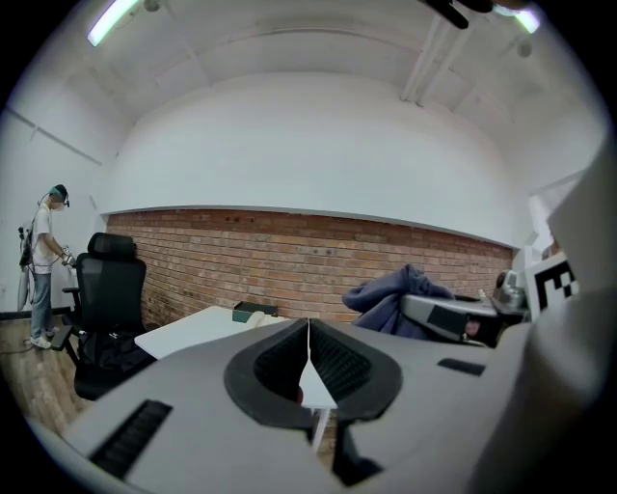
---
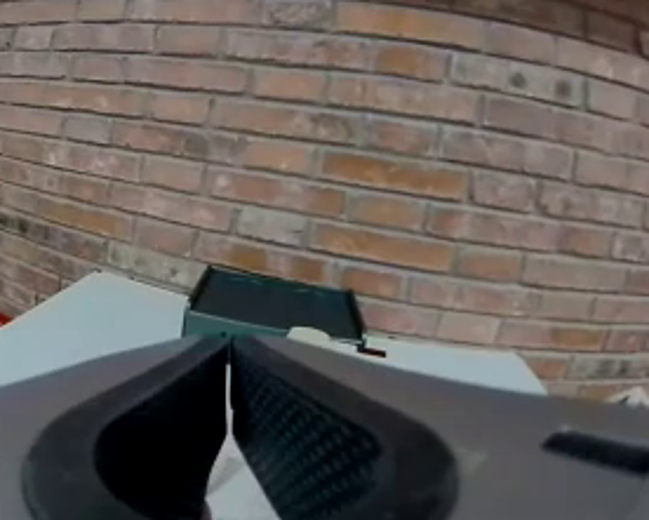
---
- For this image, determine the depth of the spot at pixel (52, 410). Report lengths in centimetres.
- The depth is 6.1 centimeters.
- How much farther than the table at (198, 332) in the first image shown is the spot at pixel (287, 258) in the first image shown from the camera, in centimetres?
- The spot at pixel (287, 258) in the first image shown sits 40.1 centimeters further back.
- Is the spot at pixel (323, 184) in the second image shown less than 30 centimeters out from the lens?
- no
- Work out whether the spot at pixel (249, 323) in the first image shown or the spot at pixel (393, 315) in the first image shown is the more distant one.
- The spot at pixel (249, 323) in the first image shown, by depth.
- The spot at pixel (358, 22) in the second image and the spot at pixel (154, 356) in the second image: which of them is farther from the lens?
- That would be the spot at pixel (358, 22) in the second image.
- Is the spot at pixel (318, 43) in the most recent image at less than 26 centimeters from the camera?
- no
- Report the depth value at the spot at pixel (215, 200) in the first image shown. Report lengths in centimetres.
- Roughly 83.2 centimeters.
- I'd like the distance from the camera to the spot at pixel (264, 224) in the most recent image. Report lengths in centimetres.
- Maybe 58.5 centimeters.
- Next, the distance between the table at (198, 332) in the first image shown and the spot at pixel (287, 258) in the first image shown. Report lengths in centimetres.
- They're about 64.3 centimeters apart.
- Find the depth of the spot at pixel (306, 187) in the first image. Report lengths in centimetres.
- Depth: 82.5 centimeters.
